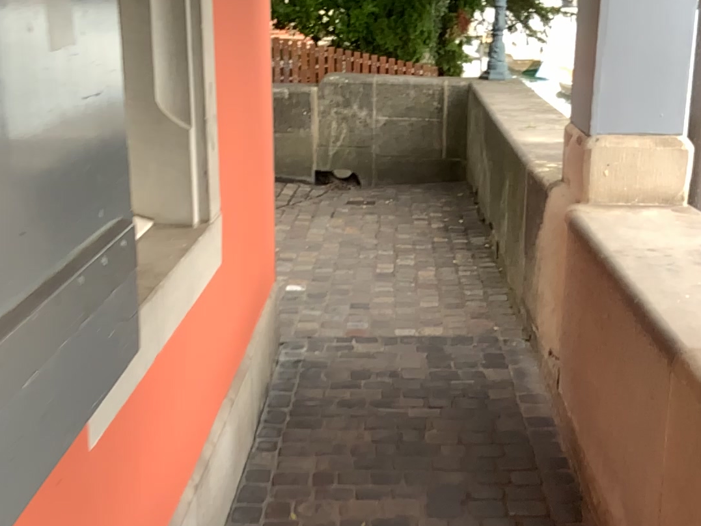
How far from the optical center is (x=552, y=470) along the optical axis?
3016mm

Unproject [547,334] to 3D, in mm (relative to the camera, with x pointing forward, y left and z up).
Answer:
(3751, -715, -259)

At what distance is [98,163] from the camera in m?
1.43

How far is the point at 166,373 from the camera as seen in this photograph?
6.97ft

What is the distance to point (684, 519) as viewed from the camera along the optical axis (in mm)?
1899

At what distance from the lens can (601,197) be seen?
336 centimetres

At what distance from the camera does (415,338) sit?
4.18 m

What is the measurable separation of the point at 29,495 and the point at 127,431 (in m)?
0.63

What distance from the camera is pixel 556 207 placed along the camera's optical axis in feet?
12.1

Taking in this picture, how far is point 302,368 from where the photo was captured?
12.6 ft

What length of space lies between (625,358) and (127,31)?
1.39m

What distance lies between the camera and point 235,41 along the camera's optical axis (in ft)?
9.24

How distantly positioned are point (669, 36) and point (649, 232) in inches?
28.2

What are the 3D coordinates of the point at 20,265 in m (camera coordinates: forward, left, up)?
(1.13, 0.35, 0.00)

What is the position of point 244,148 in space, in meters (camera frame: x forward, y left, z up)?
(2.98, 0.30, 0.32)
